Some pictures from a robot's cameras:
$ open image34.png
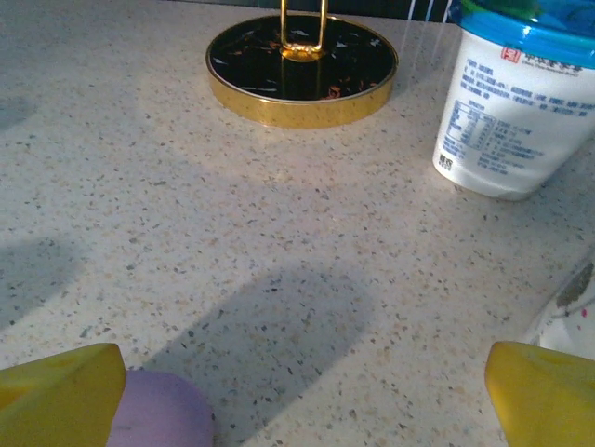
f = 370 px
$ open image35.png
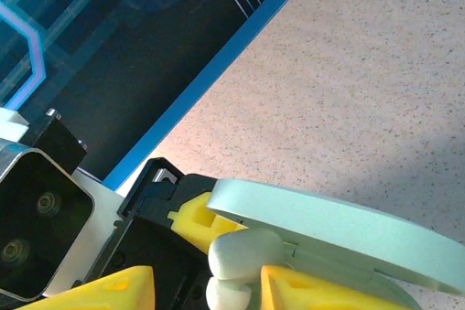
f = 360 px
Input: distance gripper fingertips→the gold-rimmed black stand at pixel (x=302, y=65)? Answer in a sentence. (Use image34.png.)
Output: The gold-rimmed black stand at pixel (x=302, y=65) sits 24.5 cm from the gripper's fingertips.
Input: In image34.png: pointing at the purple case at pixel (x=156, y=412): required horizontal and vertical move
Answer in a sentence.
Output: Pointing the fingers straight at the purple case at pixel (x=156, y=412) calls for a shift of 5.0 cm left and 3.9 cm down.
